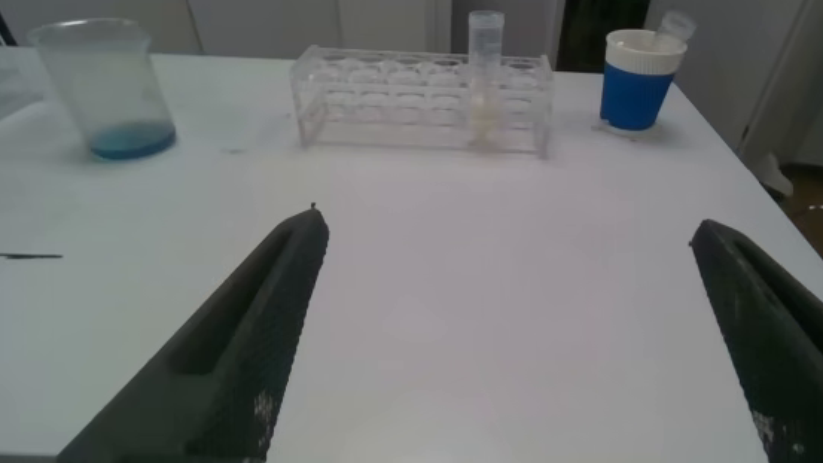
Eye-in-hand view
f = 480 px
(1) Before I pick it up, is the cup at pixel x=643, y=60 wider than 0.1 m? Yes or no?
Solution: No
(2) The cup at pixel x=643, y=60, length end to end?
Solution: 0.102 m
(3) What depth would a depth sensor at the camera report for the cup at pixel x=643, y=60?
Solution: 0.455 m
